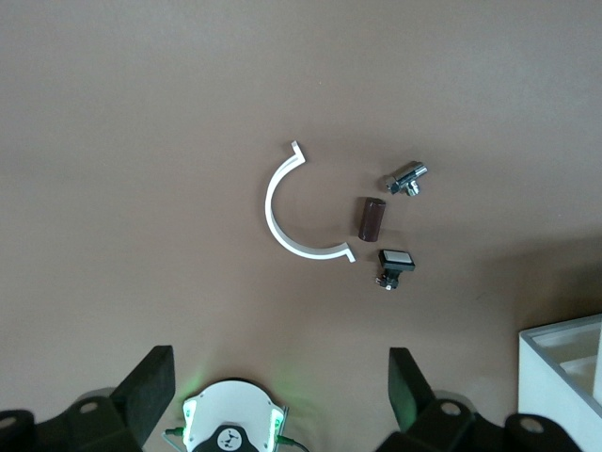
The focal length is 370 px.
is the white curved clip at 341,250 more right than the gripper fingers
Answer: yes
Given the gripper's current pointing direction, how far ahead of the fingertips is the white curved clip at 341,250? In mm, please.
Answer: 393 millimetres
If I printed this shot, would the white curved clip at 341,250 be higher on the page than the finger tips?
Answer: yes
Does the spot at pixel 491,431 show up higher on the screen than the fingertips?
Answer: no
